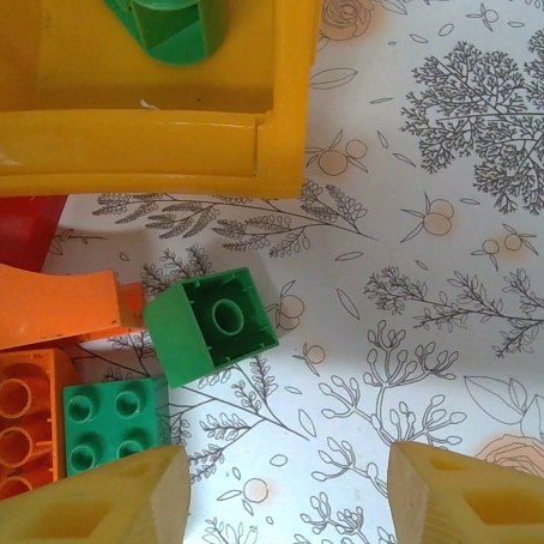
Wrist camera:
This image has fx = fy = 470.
If a plate must go to the left of both the green brick seen at (x=210, y=322) and the orange block seen at (x=12, y=388) in the image, which one must it go beside, the green brick seen at (x=210, y=322) or the orange block seen at (x=12, y=388)?
Answer:
The orange block
Is it true that the orange block seen at (x=12, y=388) is anywhere but the right half of the image?
Answer:
Yes
